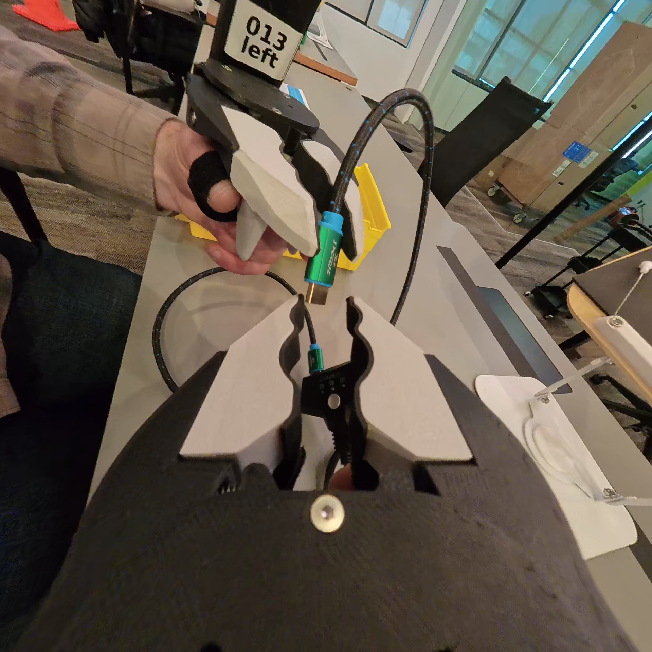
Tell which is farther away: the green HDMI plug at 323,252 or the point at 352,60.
point at 352,60
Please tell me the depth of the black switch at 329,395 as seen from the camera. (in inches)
11
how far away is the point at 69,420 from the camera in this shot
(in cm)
27
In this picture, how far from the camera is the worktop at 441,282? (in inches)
22
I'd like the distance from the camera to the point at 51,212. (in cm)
117
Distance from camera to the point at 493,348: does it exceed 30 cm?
yes
